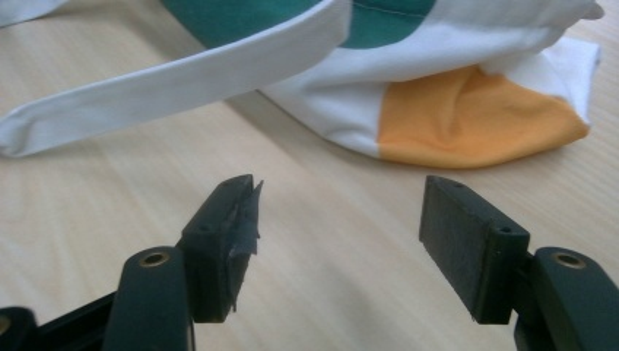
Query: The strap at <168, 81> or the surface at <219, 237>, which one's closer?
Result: The surface at <219, 237>
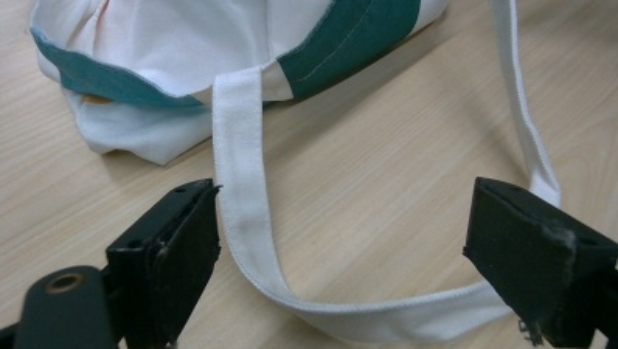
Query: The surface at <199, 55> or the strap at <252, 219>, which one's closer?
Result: The strap at <252, 219>
